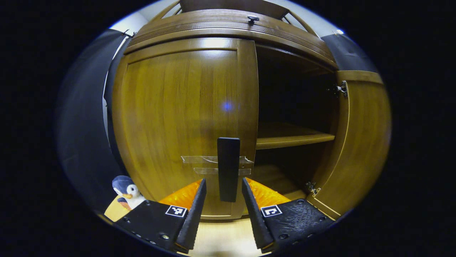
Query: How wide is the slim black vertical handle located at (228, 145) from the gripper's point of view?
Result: About 29 millimeters, judging by the image.
